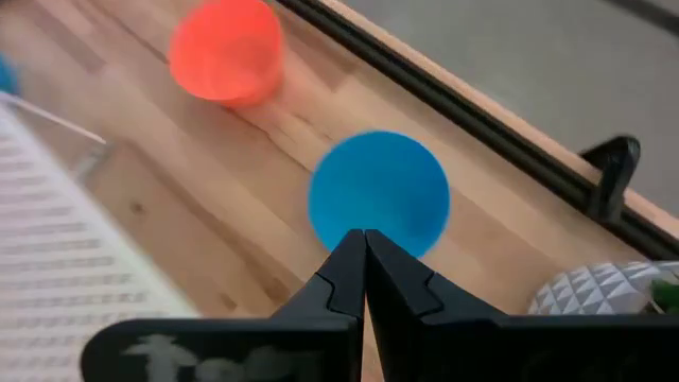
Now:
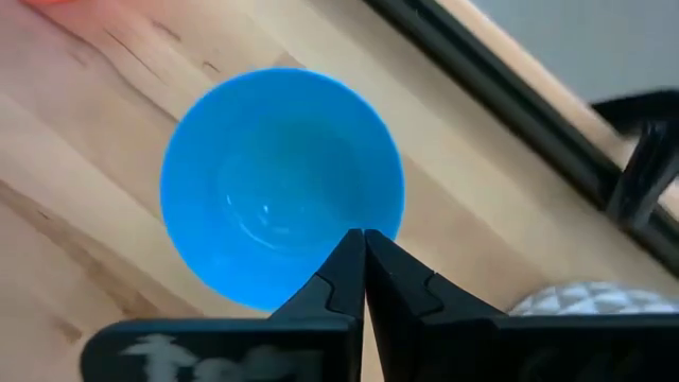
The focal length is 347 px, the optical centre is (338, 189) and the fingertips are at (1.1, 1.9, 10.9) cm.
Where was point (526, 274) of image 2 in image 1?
[544, 264]
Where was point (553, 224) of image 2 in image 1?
[555, 226]
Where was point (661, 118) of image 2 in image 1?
[615, 153]
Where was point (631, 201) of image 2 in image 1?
[603, 203]
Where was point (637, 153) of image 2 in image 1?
[602, 173]
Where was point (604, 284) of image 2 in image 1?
[603, 267]
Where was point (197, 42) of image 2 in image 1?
[319, 124]
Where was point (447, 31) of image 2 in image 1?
[465, 107]
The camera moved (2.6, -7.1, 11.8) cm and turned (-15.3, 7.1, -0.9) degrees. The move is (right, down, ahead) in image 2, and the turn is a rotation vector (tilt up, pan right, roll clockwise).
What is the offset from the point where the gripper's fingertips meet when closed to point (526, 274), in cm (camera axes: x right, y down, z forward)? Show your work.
In image 1: (544, 264)
Lens distortion: small
Without the rotation = (544, 264) rotated by (15.3, -7.1, 0.9) degrees = (485, 171)
Disparity in y = 171 - 274 = -103 px
Pixels from centre = 171 - 189 = -18 px
Depth = (focal length * move down - pixels from centre * move ahead) / disparity = (347 * (-7.1) - (-18) * 11.8) / (-103) = (-2463.7 - (-212.4)) / (-103) = -2251.3 / (-103) = 21.9 cm
Right of the camera ≈ 12.1 cm
Down from the camera ≈ 5.4 cm
Offset = (right, down, depth) - fingertips = (12.1, 5.4, 21.9) - (1.1, 1.9, 10.9) = (11.0, 3.5, 11.0) cm
Would the fingertips close on that exact spot? no
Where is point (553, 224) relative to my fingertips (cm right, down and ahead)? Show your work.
In image 1: (555, 226)
Lens distortion: small
Without the rotation = (555, 226) rotated by (15.3, -7.1, 0.9) degrees = (500, 136)
Disparity in y = 136 - 224 = -88 px
Pixels from centre = 136 - 189 = -53 px
Depth = (focal length * move down - pixels from centre * move ahead) / disparity = (347 * (-7.1) - (-53) * 11.8) / (-88) = (-2463.7 - (-625.4)) / (-88) = -1838.3 / (-88) = 20.9 cm
Right of the camera ≈ 13.1 cm
Down from the camera ≈ 2.1 cm
Offset = (right, down, depth) - fingertips = (13.1, 2.1, 20.9) - (1.1, 1.9, 10.9) = (12.0, 0.2, 10.0) cm
Would the fingertips close on that exact spot? no
